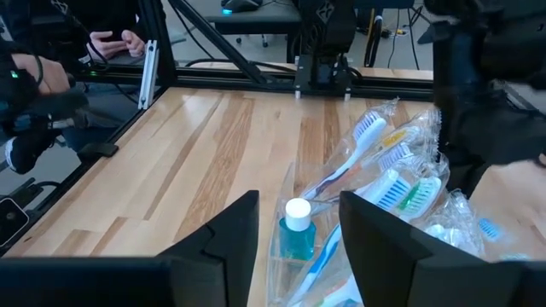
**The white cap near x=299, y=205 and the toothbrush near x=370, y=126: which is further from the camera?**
the white cap

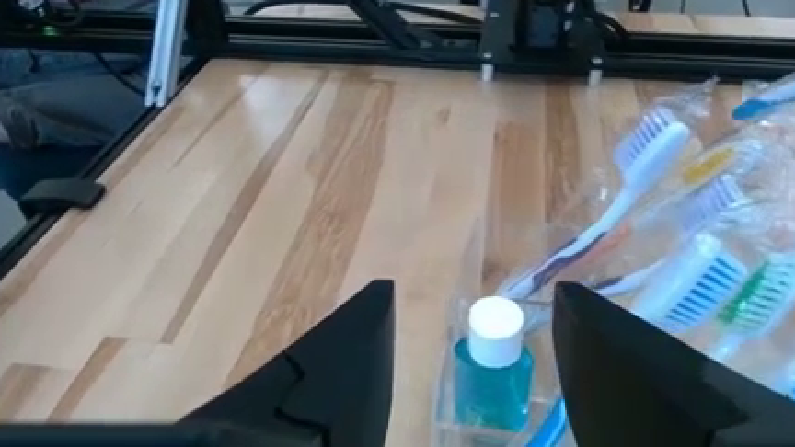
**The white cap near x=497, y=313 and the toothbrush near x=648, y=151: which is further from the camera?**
the white cap

